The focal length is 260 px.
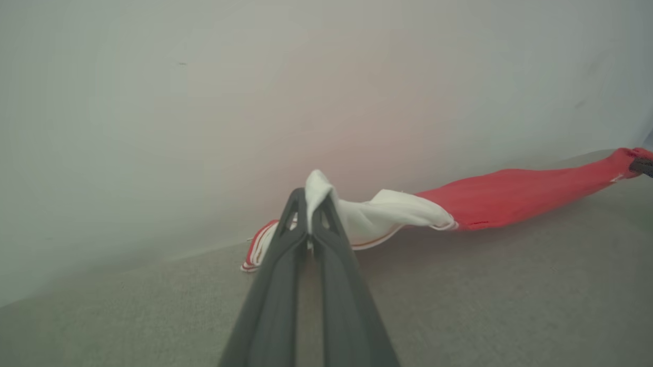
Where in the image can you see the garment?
(512, 198)

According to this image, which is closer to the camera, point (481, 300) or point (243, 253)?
point (481, 300)

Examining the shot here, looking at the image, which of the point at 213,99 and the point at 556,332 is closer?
the point at 556,332

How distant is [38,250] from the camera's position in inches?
15.53

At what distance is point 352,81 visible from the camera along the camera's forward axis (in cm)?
38.9

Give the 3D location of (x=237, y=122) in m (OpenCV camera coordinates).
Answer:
(-0.131, -0.091, 0.377)

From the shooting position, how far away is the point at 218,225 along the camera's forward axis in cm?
46.9

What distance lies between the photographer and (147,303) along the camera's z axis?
23.0cm

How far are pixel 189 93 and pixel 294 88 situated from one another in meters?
0.14

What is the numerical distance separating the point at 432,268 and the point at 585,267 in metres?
0.14

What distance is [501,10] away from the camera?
38.9cm

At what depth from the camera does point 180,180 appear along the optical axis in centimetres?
40.4

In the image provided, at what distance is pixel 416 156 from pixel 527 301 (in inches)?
12.88

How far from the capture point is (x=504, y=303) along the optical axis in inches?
8.37

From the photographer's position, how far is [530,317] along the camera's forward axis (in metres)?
0.20

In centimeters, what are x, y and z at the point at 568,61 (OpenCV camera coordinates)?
(47.2, -23.8, 48.1)

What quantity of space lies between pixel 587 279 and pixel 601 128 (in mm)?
647

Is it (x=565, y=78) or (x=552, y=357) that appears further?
(x=565, y=78)
